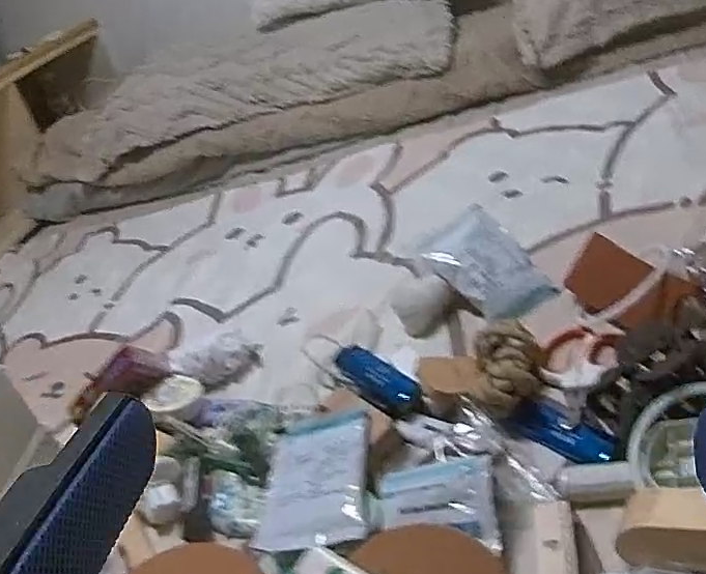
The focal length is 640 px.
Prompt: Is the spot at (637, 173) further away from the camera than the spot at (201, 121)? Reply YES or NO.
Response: NO

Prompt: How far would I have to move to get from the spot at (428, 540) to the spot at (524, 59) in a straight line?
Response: 0.679m

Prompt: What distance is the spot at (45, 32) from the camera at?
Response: 1.404m

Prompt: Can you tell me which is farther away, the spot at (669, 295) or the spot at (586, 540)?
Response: The spot at (669, 295)

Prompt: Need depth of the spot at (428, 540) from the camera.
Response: 0.299m

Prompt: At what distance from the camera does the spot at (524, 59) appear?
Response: 0.792m

